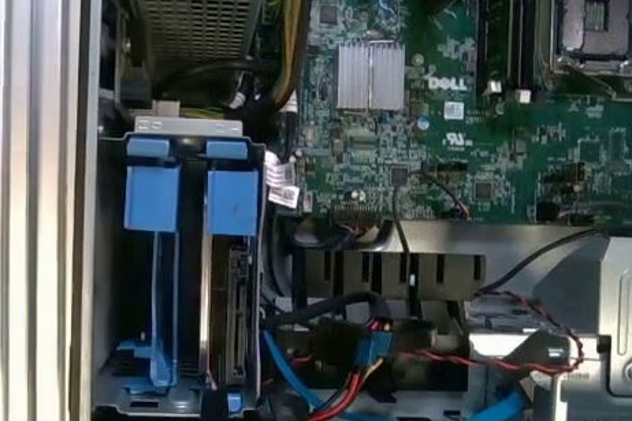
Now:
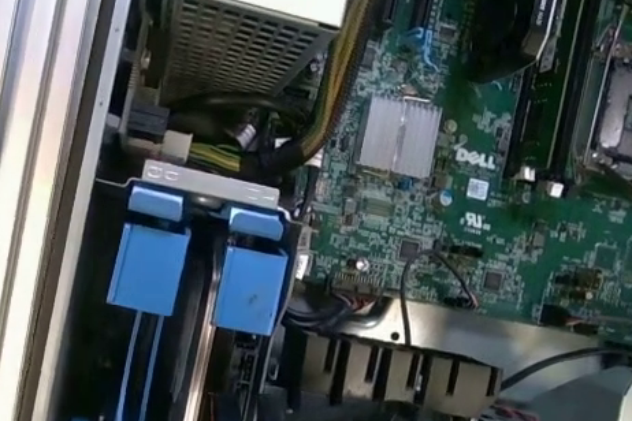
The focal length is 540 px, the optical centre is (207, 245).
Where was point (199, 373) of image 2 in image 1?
[206, 273]
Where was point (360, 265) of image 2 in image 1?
[355, 196]
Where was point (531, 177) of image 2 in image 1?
[498, 89]
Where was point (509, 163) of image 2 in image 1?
[479, 81]
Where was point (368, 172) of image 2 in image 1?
[349, 113]
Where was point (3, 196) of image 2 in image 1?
[45, 191]
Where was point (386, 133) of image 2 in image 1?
[358, 76]
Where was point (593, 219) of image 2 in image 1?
[571, 118]
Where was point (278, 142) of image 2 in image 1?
[256, 98]
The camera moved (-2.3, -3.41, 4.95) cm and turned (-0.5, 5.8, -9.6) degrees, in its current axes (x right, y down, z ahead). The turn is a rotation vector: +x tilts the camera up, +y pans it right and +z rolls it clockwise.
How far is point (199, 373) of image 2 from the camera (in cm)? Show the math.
Same point in image 1: (206, 273)
Lens distortion: small
With the camera's turn undone = (206, 273) rotated by (0.5, -5.8, 9.6) degrees = (147, 263)
Disparity in y = 263 - 373 = -110 px
Pixels from centre = 263 - 245 = 18 px
Depth = (focal length × move down - pixels from centre × move ahead) / disparity = (540 × (-3.41) - 18 × 4.95) / (-110) = (-1841.4 - 89.1) / (-110) = -1930.5 / (-110) = 17.6 cm
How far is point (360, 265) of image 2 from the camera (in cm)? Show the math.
Same point in image 1: (355, 196)
Lens distortion: small
With the camera's turn undone = (355, 196) rotated by (0.5, -5.8, 9.6) degrees = (304, 213)
Disparity in x = 304 - 360 = -56 px
Pixels from centre = 304 - 207 = 97 px
Depth = (focal length × move right - pixels from centre × move ahead) / disparity = (540 × (-2.3) - 97 × 4.95) / (-56) = (-1242 - 480.15) / (-56) = -1722.15 / (-56) = 30.8 cm
